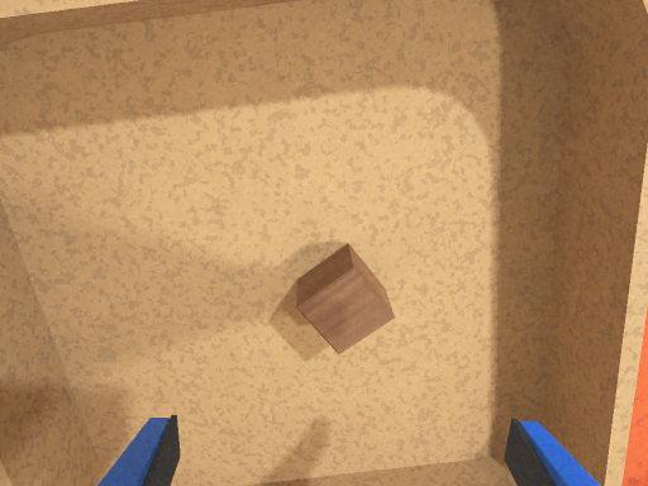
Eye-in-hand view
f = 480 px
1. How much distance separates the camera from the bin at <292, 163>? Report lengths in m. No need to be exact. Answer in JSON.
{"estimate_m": 0.20}
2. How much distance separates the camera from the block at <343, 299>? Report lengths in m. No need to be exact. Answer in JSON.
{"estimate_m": 0.19}
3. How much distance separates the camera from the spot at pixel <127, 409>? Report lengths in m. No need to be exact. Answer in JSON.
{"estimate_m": 0.24}
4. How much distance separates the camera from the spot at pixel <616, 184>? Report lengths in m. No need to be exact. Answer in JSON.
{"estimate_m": 0.16}
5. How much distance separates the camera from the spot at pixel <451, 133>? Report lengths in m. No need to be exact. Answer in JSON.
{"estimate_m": 0.19}
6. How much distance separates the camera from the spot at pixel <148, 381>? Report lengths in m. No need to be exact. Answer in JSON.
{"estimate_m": 0.23}
